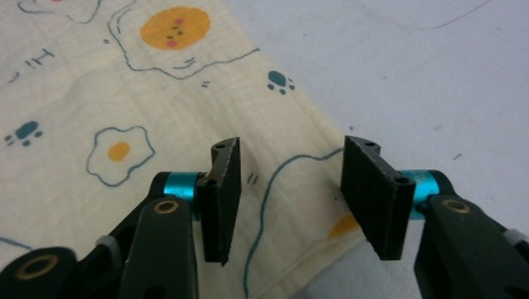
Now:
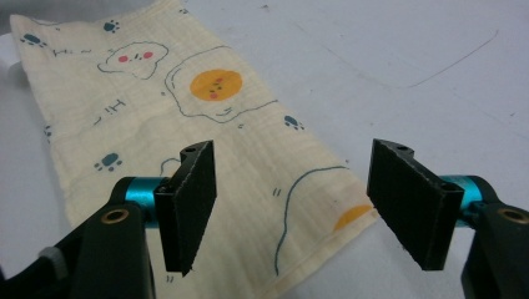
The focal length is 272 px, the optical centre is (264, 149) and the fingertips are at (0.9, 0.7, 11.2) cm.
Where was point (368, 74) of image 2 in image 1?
[381, 11]
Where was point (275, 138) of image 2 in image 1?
[252, 104]
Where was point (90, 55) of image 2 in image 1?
out of view
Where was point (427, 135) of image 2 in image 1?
[461, 91]
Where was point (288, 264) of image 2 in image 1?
[263, 281]
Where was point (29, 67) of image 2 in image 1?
out of view
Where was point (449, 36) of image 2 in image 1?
out of view
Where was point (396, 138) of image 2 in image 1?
[418, 97]
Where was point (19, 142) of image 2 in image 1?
out of view
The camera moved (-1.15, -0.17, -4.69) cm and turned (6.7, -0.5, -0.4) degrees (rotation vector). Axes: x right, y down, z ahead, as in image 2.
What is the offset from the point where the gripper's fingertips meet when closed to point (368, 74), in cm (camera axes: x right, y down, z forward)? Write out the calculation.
Same point in image 1: (381, 11)
Lens distortion: small
Corrected for the turn = (381, 11) rotated by (-6.7, 0.5, 0.4) degrees = (379, 49)
Parallax in y = 49 − 74 = -25 px
Pixels from centre = 49 − 149 = -100 px
Depth = (focal length × move down − pixels from centre × move ahead) / parallax = (272 × (-0.17) − (-100) × (-4.69)) / (-25) = (-46.24 − 469) / (-25) = -515.24 / (-25) = 20.6 cm
Right of the camera = (x − centre x) × depth / focal length = (368 − 264) × 20.6 / 272 = 7.9 cm
Down from the camera = (y − centre y) × depth / focal length = (74 − 149) × 20.6 / 272 = -5.7 cm
Offset = (right, down, depth) − fingertips = (7.9, -5.7, 20.6) − (0.9, 0.7, 11.2) = (7.0, -6.4, 9.4) cm
Between the fingers? no
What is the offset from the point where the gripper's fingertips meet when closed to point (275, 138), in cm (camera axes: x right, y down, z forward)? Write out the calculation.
Same point in image 1: (252, 104)
Lens distortion: small
Corrected for the turn = (252, 104) rotated by (-6.7, 0.5, 0.4) degrees = (255, 136)
Parallax in x = 255 − 275 = -20 px
Pixels from centre = 255 − 264 = -9 px
Depth = (focal length × move right − pixels from centre × move ahead) / parallax = (272 × (-1.15) − (-9) × (-4.69)) / (-20) = (-312.8 − 42.21) / (-20) = -355.01 / (-20) = 17.8 cm
Right of the camera = (x − centre x) × depth / focal length = (275 − 264) × 17.8 / 272 = 0.7 cm
Down from the camera = (y − centre y) × depth / focal length = (138 − 149) × 17.8 / 272 = -0.7 cm
Offset = (right, down, depth) − fingertips = (0.7, -0.7, 17.8) − (0.9, 0.7, 11.2) = (-0.2, -1.4, 6.6) cm
Between the fingers? no
